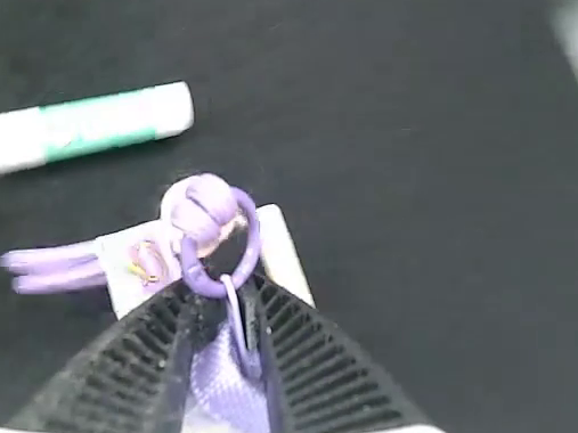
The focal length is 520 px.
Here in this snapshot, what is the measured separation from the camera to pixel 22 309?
8.87 inches

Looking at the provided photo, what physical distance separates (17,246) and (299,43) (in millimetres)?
183

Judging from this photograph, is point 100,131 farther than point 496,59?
No

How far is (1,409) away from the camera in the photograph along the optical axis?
8.52 inches

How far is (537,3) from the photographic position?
0.352 meters

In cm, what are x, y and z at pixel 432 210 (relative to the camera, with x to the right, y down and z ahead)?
(8.2, -0.4, 30.1)

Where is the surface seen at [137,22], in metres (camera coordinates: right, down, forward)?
(-0.079, -0.102, 0.266)

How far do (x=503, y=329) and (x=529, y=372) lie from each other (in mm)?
28

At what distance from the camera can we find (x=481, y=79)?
32.8 cm

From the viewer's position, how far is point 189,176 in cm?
26.2

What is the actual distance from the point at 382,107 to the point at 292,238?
9.7 cm

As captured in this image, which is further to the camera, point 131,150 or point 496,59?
point 496,59

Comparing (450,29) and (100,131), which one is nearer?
(100,131)

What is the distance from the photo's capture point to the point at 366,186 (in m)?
0.291

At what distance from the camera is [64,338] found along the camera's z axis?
22.9 cm

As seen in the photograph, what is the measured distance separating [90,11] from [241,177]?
11.4cm

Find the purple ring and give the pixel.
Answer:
(220,246)

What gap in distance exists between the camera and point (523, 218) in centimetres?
31.9
